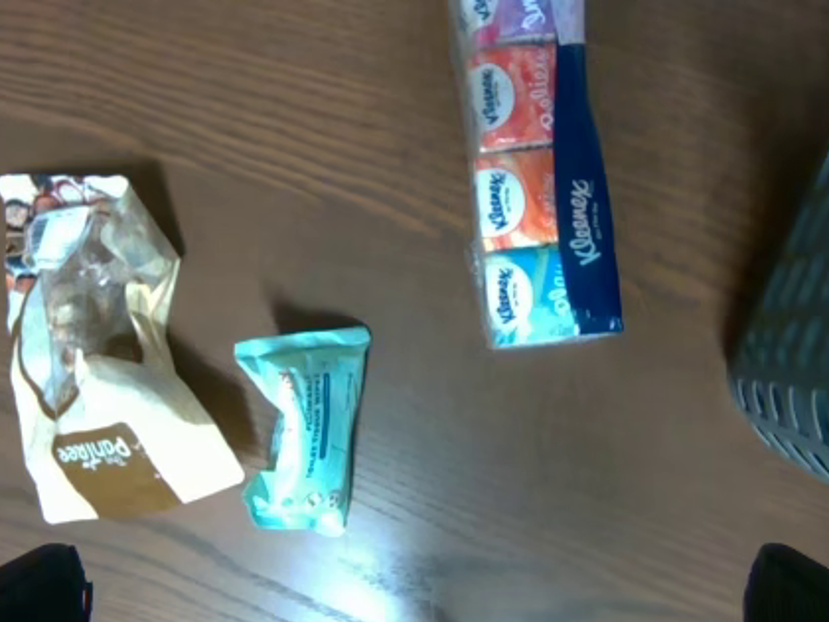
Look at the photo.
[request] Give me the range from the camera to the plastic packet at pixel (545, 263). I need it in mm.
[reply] Close to 345 mm.
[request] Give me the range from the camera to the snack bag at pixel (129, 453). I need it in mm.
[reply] Close to 380 mm.
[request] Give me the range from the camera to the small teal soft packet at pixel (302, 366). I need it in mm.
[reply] Close to 368 mm.
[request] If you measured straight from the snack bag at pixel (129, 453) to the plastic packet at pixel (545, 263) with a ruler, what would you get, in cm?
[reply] Straight line: 26.4 cm.
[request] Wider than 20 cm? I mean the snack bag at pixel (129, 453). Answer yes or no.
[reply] No.
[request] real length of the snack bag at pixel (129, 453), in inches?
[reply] 8.9 in end to end.
